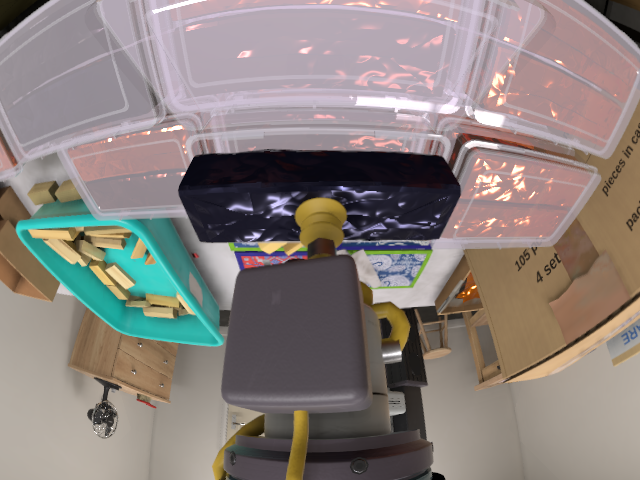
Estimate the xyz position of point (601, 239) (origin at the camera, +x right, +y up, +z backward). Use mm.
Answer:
(300, 1, -189)

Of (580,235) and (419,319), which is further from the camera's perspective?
(419,319)

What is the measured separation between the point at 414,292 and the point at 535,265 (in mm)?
411

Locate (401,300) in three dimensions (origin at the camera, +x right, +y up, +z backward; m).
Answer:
(0.224, -0.166, -0.733)

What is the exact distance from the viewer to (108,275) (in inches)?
22.87

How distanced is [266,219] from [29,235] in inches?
24.61

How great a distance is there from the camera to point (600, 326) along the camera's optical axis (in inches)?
7.12

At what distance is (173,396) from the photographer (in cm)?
224.1

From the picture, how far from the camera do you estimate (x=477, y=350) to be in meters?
2.235

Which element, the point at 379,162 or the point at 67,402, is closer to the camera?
the point at 379,162

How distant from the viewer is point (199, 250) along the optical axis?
21.52 inches

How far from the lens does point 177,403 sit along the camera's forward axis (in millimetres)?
2199

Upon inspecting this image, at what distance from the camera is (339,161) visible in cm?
13.2

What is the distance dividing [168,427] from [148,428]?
212mm

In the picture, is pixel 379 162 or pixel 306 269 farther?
pixel 379 162

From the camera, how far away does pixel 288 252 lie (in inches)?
20.08

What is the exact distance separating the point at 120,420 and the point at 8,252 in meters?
2.150

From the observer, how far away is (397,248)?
545mm

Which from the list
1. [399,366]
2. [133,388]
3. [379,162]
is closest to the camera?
[379,162]

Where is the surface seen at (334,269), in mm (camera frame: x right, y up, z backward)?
(3, -7, -64)

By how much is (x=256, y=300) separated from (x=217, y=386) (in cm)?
288.0

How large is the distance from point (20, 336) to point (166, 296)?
1.302 meters

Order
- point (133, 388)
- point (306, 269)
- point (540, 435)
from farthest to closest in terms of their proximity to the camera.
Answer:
point (540, 435)
point (133, 388)
point (306, 269)
